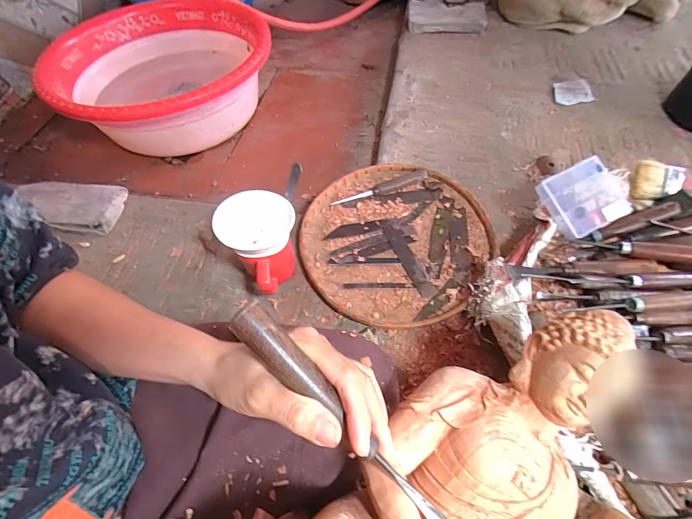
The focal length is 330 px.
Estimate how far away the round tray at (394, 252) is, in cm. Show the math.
Edge pixels: (298, 246), (498, 246)
Real size ≈ 31.1 cm
Apparent size = 498 - 298 = 200 px
Depth = focal length * real size / apparent size = 330 * 31.1 / 200 = 51.3 cm
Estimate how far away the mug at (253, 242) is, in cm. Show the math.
Edge pixels: (264, 190), (264, 294)
Real size ≈ 14.1 cm
Apparent size = 294 - 190 = 104 px
Depth = focal length * real size / apparent size = 330 * 14.1 / 104 = 44.7 cm
